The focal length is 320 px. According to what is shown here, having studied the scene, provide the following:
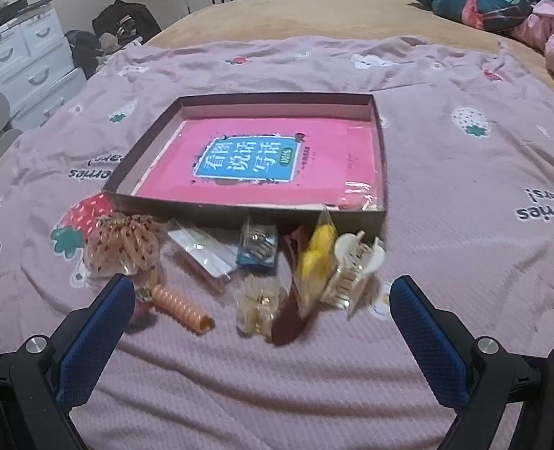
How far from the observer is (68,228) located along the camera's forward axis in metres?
0.33

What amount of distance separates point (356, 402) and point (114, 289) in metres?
0.17

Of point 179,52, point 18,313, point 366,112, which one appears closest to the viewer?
point 18,313

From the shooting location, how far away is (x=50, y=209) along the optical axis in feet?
1.17

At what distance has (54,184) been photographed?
400 mm

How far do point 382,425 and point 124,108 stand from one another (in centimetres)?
62.2

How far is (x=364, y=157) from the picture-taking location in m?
0.36

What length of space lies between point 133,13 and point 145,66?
1748 mm

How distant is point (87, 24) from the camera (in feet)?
5.32

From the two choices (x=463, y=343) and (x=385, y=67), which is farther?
(x=385, y=67)

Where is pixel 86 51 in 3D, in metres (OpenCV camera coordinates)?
(-1.069, -0.946, 1.320)

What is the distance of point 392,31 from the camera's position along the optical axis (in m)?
0.75

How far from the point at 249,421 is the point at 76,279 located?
0.731 feet

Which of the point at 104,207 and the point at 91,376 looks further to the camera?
the point at 104,207

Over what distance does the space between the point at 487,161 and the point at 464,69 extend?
0.31m

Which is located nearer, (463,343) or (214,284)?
(463,343)

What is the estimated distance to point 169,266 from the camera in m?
0.28

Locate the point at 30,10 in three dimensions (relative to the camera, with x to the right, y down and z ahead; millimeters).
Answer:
(-1171, -982, 871)

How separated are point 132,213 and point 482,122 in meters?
0.49

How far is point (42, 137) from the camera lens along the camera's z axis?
49.7 cm

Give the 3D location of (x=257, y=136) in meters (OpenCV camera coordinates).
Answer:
(-0.026, -0.118, 0.412)

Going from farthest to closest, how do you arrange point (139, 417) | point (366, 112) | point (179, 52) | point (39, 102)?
point (39, 102), point (179, 52), point (366, 112), point (139, 417)

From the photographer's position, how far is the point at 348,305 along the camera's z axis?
241 millimetres
